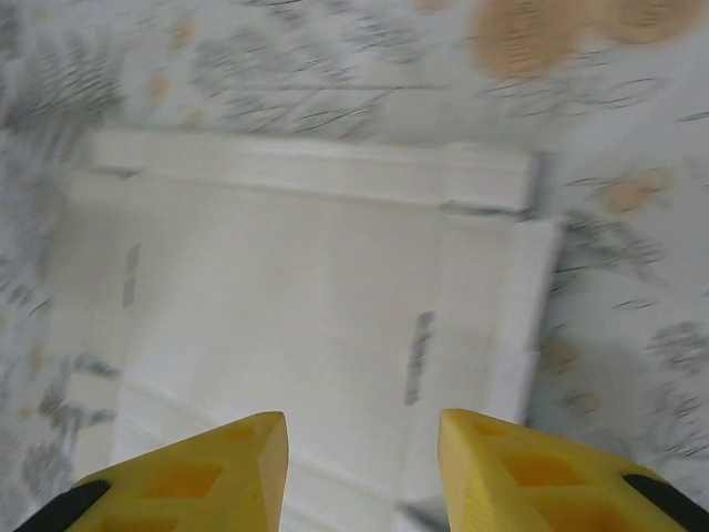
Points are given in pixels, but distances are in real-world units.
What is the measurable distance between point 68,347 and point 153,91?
0.619ft

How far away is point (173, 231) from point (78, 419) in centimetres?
16.0

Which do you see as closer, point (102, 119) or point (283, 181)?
point (283, 181)

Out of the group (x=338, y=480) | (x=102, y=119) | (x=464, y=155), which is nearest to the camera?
(x=464, y=155)

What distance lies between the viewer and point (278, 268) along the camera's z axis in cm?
22.2

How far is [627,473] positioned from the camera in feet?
0.209

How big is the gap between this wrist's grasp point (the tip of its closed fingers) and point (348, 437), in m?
0.117

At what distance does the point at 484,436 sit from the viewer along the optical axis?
77 millimetres

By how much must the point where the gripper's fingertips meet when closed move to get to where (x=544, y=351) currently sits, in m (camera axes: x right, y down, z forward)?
(0.070, -0.003, 0.071)

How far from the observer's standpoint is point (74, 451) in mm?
300

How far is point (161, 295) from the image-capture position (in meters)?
0.261

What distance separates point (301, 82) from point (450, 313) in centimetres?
13.5

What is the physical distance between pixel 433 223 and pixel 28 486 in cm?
36.7

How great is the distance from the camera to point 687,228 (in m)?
0.144

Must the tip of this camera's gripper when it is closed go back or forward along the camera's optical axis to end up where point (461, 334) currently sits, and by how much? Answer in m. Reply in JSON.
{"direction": "forward", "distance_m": 0.085}

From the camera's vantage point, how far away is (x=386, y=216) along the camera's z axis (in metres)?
0.195

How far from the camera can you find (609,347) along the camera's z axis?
154 mm

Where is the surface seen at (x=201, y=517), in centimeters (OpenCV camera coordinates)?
(-2.0, 3.2, 5.5)

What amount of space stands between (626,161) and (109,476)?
17.4 cm

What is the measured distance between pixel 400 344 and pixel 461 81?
115 mm

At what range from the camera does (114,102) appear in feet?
0.939

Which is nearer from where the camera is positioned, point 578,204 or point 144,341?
point 578,204

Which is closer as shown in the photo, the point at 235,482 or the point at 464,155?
the point at 235,482

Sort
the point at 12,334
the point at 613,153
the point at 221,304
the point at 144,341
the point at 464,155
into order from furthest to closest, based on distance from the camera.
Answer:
the point at 12,334 > the point at 144,341 > the point at 221,304 > the point at 464,155 > the point at 613,153

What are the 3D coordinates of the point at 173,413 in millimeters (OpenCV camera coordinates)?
(-109, 88, 255)

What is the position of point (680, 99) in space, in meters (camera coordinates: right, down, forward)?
(0.110, -0.057, 0.146)

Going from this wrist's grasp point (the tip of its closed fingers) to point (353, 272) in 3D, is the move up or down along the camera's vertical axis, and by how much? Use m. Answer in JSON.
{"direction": "up", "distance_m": 0.033}
